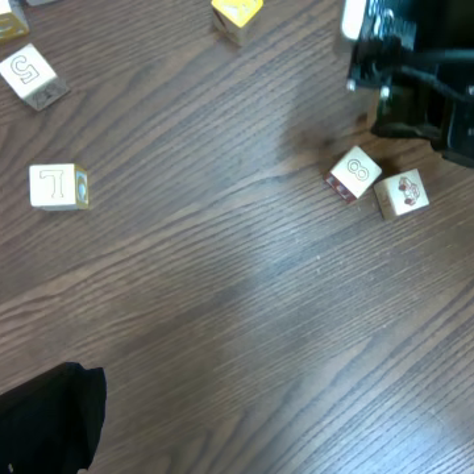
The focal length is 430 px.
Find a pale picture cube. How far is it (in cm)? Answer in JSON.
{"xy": [58, 184], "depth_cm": 30.1}
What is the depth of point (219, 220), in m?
0.345
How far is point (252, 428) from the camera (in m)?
0.340
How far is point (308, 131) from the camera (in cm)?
35.9
